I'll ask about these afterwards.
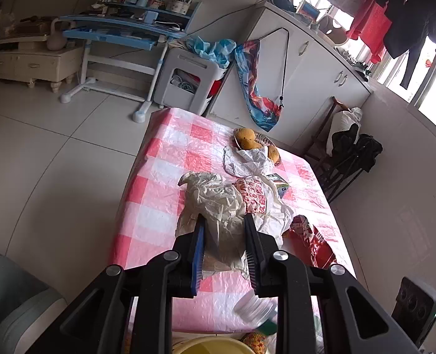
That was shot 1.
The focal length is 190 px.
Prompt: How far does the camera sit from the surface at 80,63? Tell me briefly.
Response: 41.2 inches, roughly.

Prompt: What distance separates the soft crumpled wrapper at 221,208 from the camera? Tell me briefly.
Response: Looks like 4.6 inches.

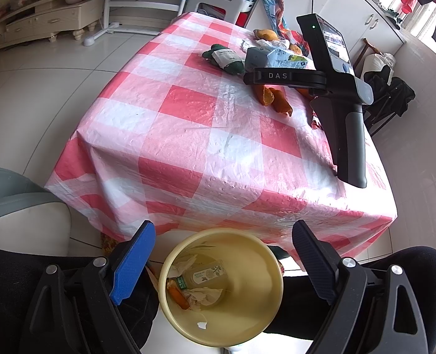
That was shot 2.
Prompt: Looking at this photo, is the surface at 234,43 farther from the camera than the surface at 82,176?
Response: yes

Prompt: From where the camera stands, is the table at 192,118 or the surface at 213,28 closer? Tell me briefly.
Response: The table at 192,118, I think.

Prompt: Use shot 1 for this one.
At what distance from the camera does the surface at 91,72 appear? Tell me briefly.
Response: Maybe 47.7 inches.

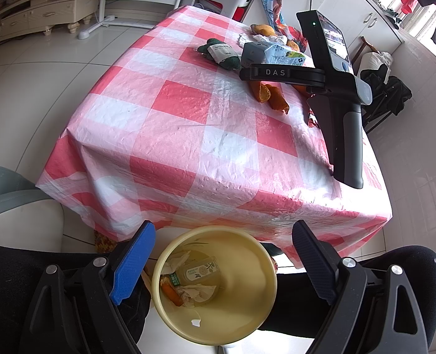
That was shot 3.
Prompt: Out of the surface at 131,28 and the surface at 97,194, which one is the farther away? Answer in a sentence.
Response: I'd go with the surface at 131,28.

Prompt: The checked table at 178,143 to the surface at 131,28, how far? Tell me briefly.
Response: Around 61.1 inches, point to point.

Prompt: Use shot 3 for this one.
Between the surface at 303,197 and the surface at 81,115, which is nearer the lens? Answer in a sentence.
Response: The closer one is the surface at 81,115.

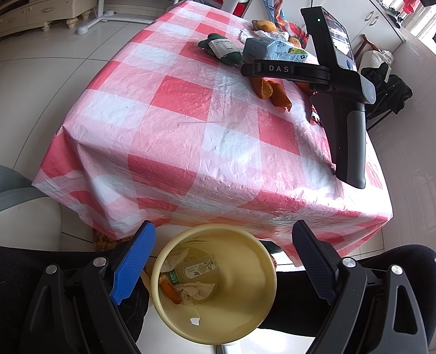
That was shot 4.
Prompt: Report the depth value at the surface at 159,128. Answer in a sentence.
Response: It's roughly 6.4 inches from the lens.

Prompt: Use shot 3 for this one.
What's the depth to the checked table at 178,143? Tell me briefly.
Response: Somewhere near 6.7 inches.

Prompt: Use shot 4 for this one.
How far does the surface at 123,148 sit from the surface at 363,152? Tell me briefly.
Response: About 10.3 inches, straight-line.

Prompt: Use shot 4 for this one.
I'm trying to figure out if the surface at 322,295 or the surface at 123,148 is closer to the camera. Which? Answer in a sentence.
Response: The surface at 322,295 is nearer.

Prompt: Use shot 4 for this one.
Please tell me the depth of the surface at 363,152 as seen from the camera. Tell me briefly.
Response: Approximately 7.3 inches.

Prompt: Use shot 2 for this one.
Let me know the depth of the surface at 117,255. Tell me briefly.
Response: Approximately 3.2 inches.

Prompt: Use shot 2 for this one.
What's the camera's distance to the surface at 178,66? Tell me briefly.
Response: Close to 9.5 inches.

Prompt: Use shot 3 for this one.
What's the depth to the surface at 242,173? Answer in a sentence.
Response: I'd say 7.2 inches.

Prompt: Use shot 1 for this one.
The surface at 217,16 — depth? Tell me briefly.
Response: Roughly 41.3 inches.

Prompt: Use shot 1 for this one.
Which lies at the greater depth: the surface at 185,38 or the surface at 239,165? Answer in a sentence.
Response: My answer is the surface at 185,38.

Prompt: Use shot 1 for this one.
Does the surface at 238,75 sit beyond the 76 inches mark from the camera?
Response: no

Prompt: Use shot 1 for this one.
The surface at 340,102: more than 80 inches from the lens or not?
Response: no

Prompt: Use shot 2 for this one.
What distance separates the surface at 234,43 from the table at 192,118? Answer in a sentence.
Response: It comes to 11.6 inches.

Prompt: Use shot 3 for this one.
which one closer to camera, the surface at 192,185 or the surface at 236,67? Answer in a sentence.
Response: The surface at 192,185 is the nearer one.

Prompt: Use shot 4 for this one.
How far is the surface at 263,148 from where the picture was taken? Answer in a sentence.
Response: It's about 7.8 inches away.

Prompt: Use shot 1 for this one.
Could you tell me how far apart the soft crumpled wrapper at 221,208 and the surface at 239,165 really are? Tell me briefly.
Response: About 14.0 inches.

